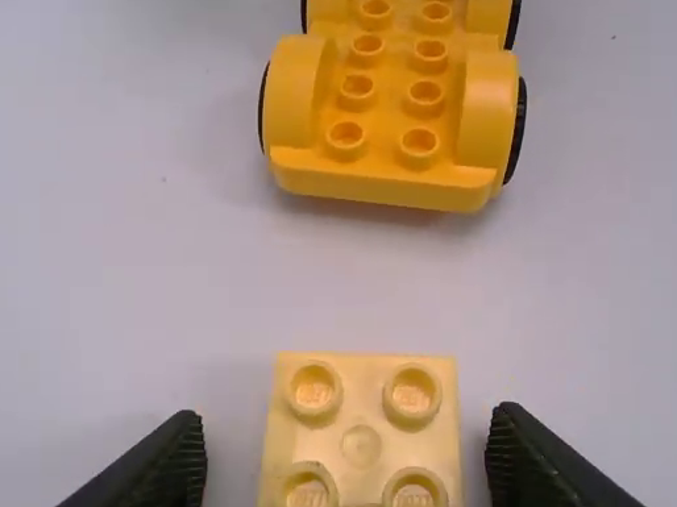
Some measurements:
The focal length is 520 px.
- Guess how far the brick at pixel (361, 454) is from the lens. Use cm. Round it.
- The brick at pixel (361, 454) appears at a camera distance of 8 centimetres.
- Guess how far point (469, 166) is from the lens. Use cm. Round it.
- Point (469, 166) appears at a camera distance of 11 centimetres.
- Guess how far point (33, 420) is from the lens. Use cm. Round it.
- Point (33, 420) appears at a camera distance of 11 centimetres.
